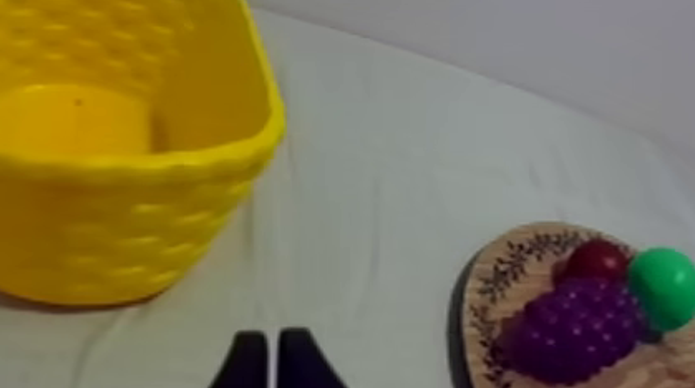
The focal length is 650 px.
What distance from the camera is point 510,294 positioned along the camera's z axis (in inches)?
17.12

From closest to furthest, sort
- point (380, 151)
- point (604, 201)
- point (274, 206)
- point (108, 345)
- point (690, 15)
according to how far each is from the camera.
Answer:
point (108, 345) < point (274, 206) < point (380, 151) < point (604, 201) < point (690, 15)

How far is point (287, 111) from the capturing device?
1.767ft

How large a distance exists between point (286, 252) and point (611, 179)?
42.3cm

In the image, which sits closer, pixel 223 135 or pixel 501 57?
pixel 223 135

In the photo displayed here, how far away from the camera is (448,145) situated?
0.589 metres

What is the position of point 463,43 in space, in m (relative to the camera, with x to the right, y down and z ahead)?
(0.133, -0.169, 0.704)

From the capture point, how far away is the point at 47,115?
0.412 metres

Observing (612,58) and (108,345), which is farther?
(612,58)

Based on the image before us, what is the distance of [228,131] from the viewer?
359 millimetres

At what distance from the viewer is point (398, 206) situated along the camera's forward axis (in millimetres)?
493

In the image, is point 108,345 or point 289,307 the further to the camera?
point 289,307

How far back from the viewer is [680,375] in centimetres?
45.9

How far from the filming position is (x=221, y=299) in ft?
1.193

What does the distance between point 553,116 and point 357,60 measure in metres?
0.250

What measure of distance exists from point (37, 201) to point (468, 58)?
56.4cm

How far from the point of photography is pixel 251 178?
30.3 cm

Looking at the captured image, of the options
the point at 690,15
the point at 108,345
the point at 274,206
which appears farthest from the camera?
the point at 690,15

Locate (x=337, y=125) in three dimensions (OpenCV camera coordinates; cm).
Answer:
(-0.8, -5.9, 55.1)

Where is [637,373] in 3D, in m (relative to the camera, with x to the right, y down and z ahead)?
(0.225, 0.132, 0.440)

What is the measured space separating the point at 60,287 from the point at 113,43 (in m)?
0.206

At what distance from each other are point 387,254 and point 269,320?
0.113m

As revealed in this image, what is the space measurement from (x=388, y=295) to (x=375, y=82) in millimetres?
284
